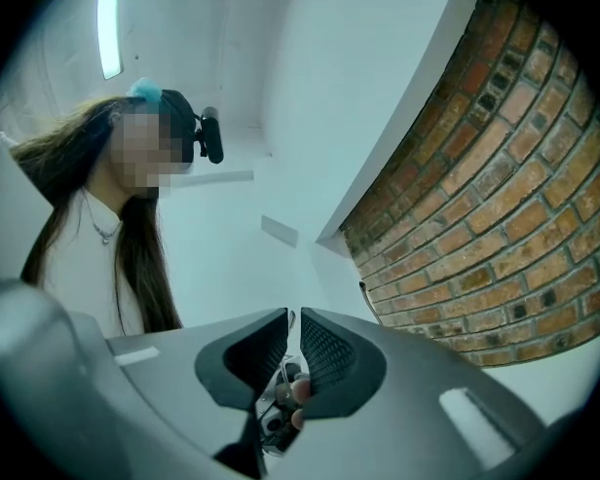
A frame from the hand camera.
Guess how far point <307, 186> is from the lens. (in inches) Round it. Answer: 27 inches
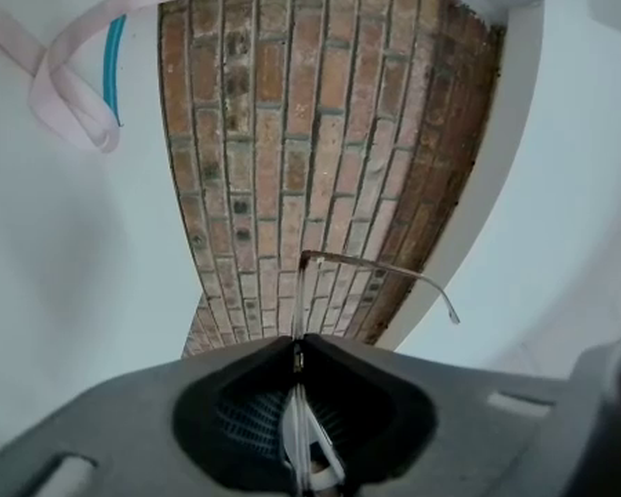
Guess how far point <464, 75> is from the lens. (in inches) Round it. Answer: 13 inches
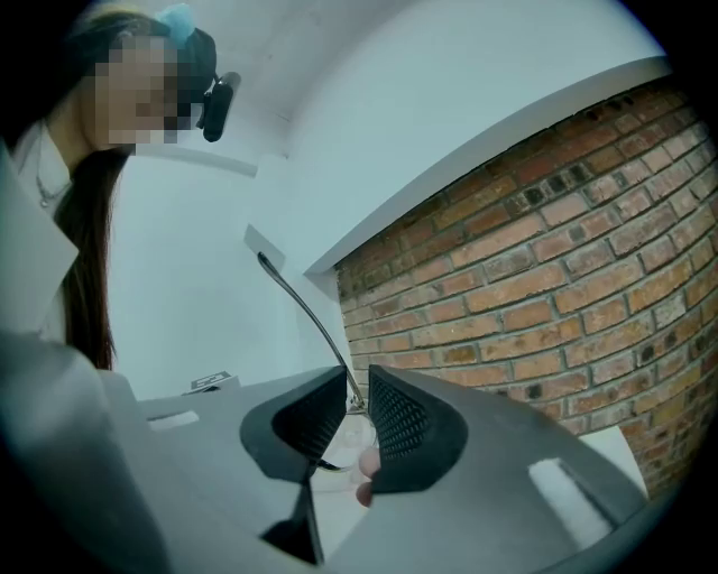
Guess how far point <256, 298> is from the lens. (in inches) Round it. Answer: 25 inches
